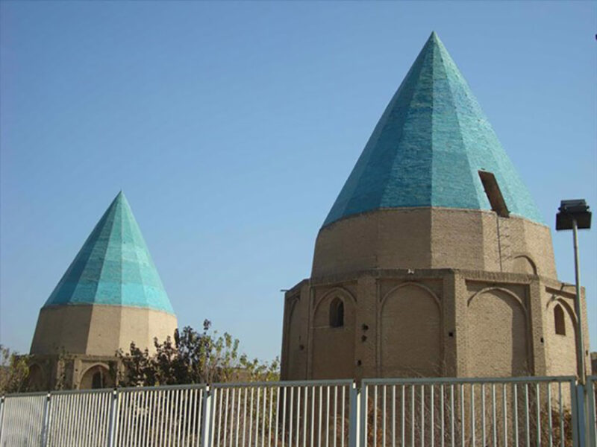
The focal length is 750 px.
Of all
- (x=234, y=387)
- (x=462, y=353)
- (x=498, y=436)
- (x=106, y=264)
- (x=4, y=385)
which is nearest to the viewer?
(x=234, y=387)

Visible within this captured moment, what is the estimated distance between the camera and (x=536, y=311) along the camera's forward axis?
704 inches

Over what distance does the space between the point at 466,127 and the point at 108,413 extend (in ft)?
45.6

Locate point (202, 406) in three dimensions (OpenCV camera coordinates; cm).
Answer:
(-104, 199, 814)

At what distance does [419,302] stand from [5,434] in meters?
9.83

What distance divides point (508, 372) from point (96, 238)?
1989 cm

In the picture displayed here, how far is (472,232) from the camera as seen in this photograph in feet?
61.0

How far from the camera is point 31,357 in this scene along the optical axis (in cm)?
3023

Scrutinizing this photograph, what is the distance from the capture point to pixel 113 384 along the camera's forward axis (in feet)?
94.8

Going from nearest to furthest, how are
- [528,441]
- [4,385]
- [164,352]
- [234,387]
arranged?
[528,441]
[234,387]
[164,352]
[4,385]

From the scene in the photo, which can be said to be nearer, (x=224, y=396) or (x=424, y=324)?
(x=224, y=396)

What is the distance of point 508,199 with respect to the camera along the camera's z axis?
19.5 m

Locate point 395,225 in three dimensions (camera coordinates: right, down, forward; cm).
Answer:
(243, 5, 1888)

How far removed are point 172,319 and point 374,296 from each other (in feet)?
54.2

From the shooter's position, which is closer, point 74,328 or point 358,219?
point 358,219

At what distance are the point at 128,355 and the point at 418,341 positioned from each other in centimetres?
1215

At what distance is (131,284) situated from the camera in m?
31.0

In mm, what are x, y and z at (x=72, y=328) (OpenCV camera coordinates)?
(-8945, 4184, 29734)

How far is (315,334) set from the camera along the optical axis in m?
19.5

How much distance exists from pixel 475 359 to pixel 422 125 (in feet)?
21.5

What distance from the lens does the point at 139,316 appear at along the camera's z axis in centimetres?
3062

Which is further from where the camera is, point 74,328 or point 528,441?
point 74,328

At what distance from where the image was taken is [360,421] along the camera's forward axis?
6.58 meters
